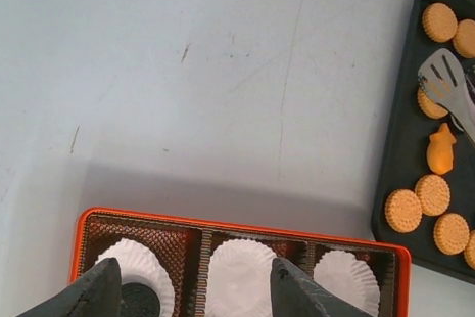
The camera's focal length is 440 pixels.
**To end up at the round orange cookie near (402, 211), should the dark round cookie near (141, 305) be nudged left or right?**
right

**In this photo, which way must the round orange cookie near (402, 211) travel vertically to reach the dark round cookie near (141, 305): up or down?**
down

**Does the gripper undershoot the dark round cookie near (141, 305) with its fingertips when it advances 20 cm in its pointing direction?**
nope

